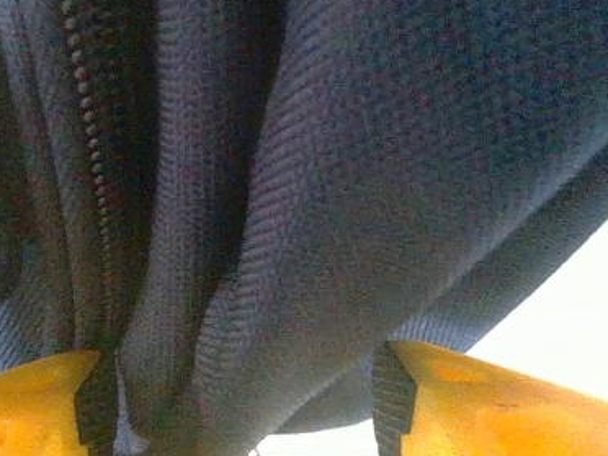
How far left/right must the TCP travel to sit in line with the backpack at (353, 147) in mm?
11 mm to the right
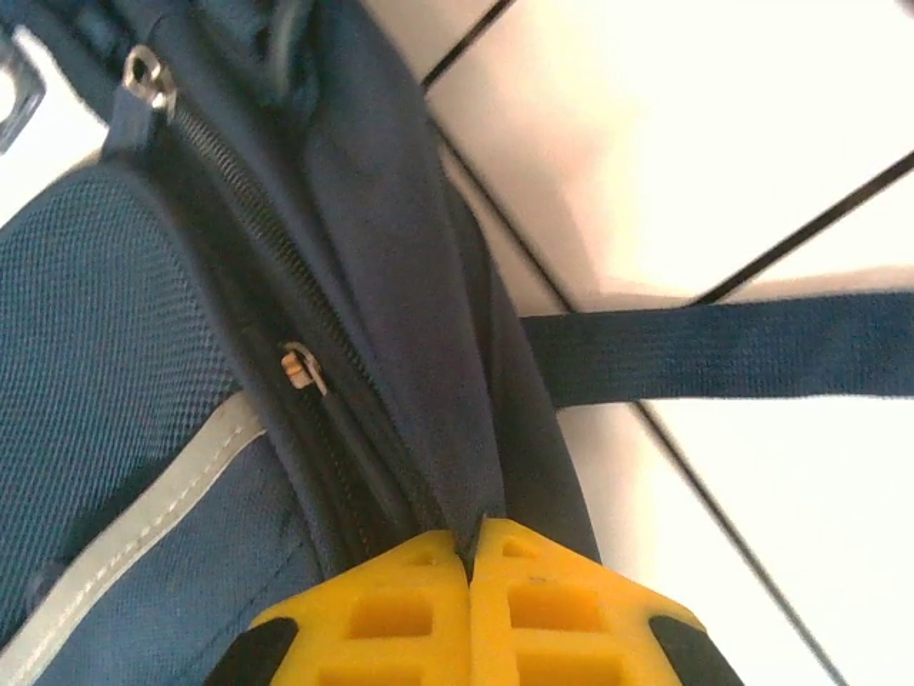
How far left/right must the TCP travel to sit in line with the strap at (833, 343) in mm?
83 mm to the right
